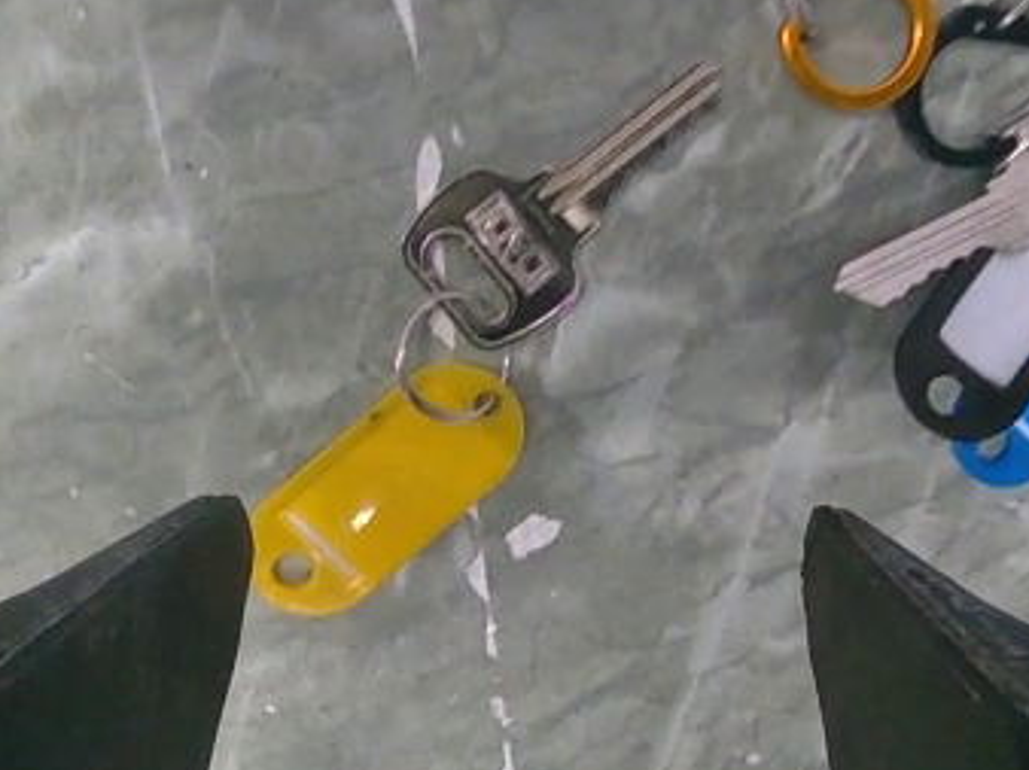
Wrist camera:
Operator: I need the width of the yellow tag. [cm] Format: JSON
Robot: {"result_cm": 2.2}
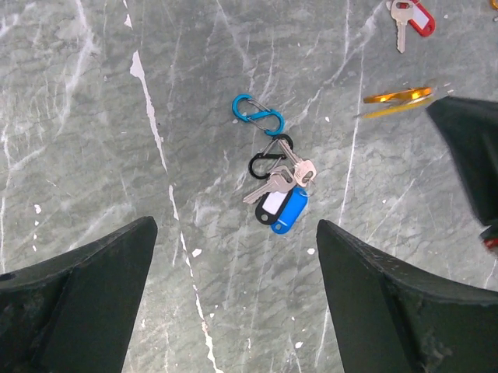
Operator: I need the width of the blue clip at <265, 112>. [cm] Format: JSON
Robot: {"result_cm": 2.0}
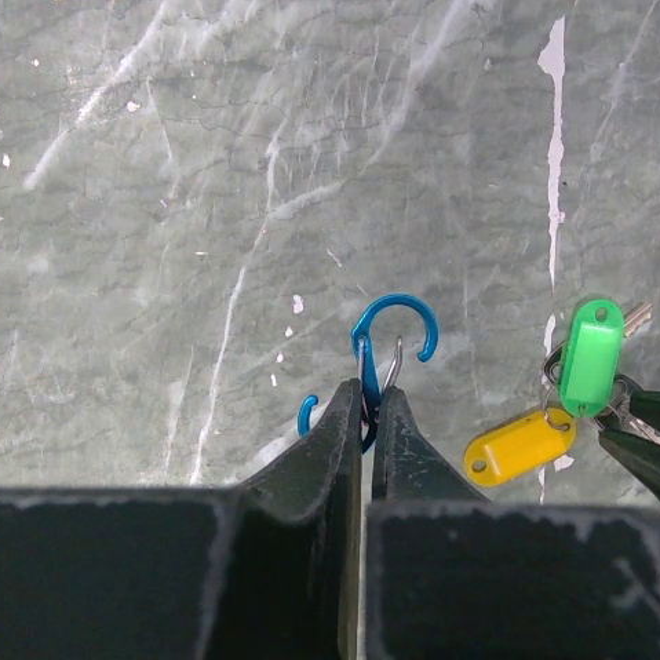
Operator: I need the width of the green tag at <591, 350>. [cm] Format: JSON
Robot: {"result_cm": 2.2}
